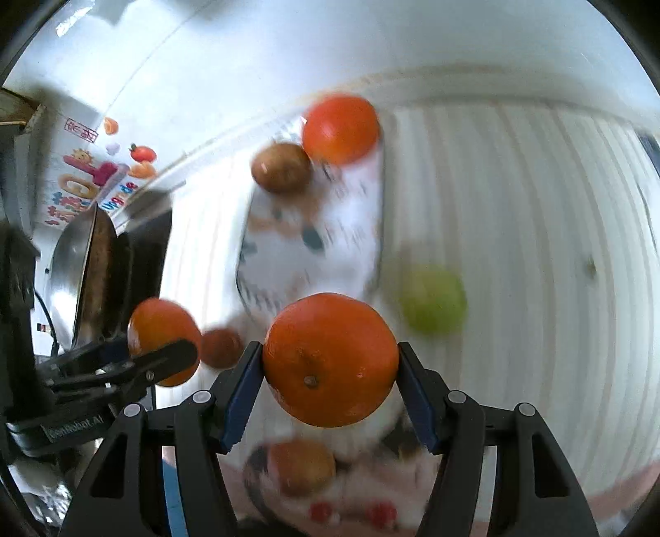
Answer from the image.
Find the distance between the point at (391, 365) and the camera. (Unit: centimetres)
=> 10.2
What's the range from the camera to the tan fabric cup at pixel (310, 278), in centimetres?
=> Not in this picture
Where in the image do you see the striped tabletop, and how far from the camera (in centimetres)?
=> (516, 248), 18.9cm
From where this photo was taken, how far away is the tangerine at pixel (330, 359), in centimetres?
=> 9.6
